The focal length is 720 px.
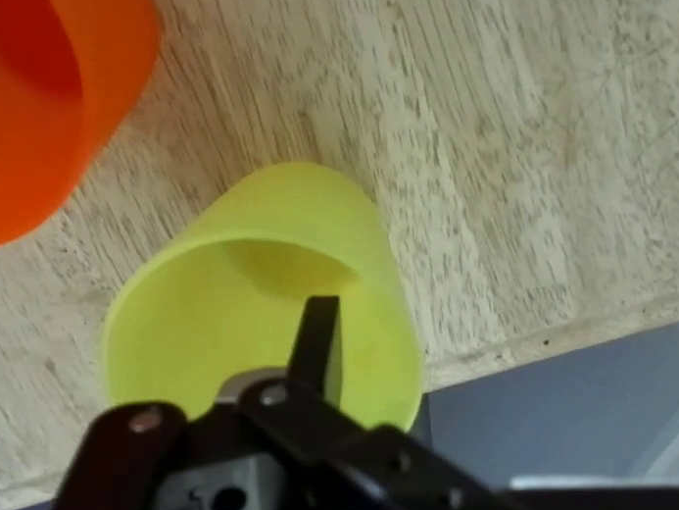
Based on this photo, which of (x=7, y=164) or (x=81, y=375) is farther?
(x=81, y=375)

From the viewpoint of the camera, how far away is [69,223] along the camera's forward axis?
25.2cm

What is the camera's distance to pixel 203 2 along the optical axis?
0.716ft

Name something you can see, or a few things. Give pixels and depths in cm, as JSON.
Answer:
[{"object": "orange cup", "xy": [111, 25], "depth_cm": 16.6}]

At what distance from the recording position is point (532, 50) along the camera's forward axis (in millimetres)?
217

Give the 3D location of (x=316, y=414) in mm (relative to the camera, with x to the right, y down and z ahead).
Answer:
(-3, 24, 112)

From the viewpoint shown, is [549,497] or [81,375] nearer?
[549,497]

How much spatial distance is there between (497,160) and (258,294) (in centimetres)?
9.3

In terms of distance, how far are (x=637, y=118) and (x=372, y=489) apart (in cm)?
17.8

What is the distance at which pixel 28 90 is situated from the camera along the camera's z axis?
0.227 metres

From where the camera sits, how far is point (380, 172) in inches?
9.31

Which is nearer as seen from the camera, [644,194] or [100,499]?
[100,499]

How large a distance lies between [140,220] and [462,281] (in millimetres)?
113

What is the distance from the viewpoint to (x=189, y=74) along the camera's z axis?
228mm

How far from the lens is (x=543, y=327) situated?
0.257 meters

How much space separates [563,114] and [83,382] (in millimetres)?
199

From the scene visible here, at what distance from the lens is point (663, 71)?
216 millimetres

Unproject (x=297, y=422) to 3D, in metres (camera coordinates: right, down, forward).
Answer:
(-0.006, 0.025, 0.110)
